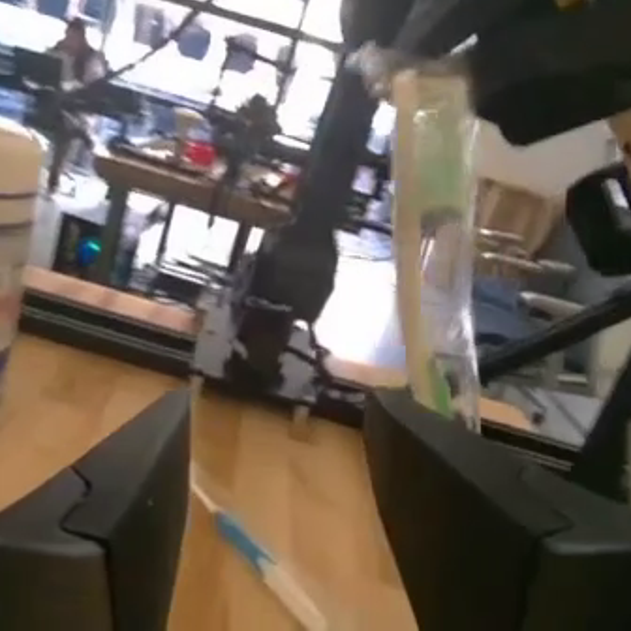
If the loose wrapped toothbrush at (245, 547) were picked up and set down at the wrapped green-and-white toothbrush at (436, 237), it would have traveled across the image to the right.
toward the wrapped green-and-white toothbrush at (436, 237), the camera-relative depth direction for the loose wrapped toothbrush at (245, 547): closer
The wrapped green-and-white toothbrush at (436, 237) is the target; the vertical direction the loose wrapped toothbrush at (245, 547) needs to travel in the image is up.
